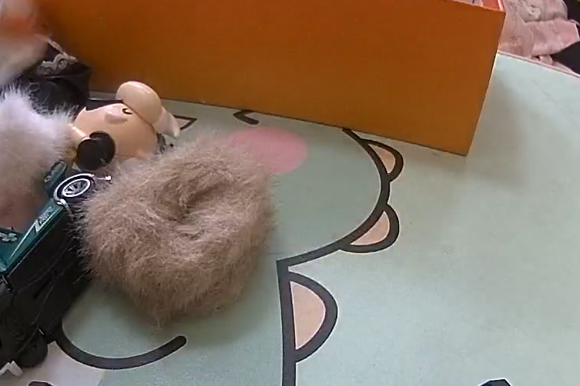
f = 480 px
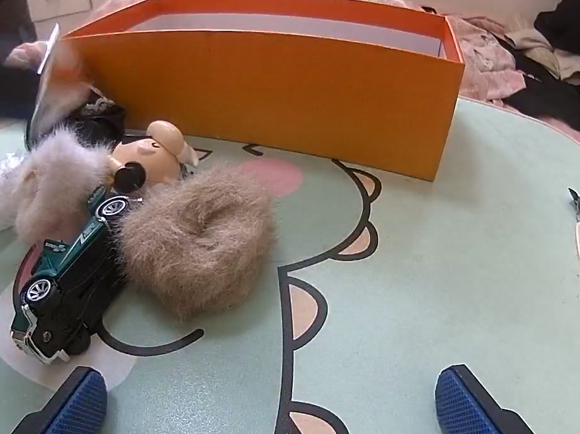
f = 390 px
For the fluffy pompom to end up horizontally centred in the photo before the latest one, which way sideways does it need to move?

Right

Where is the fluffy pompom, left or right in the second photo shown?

Left

